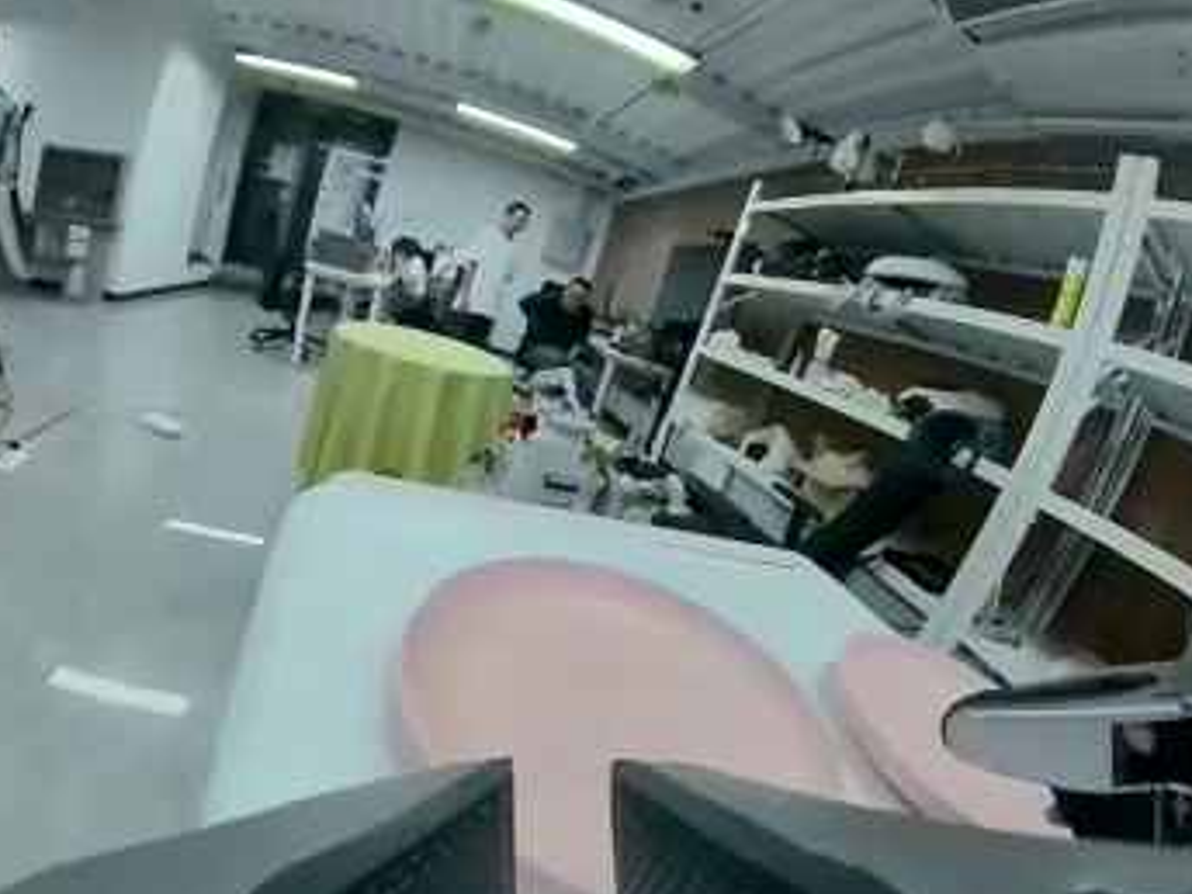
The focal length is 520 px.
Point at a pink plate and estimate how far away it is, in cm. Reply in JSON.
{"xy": [895, 691], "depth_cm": 40.5}
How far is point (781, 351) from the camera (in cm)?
311.7
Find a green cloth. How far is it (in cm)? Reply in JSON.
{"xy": [410, 400], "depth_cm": 145.3}
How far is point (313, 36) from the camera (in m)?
3.803
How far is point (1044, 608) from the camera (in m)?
1.446
